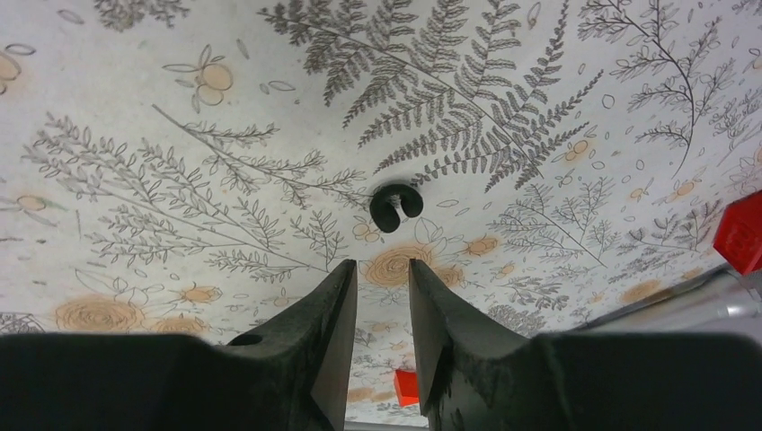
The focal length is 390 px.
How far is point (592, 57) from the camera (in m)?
0.165
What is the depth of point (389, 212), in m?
0.197
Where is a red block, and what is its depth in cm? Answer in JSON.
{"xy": [739, 233], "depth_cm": 29.6}
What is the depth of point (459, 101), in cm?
16.6
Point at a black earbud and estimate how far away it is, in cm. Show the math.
Pixel: (385, 215)
Edges: (372, 219), (416, 190)
Apparent size = √((416 - 372)² + (219 - 190)²) = 53 px
Actual size ≈ 2.7 cm
Depth = focal length · actual size / apparent size = 390 · 2.7 / 53 = 19.9 cm
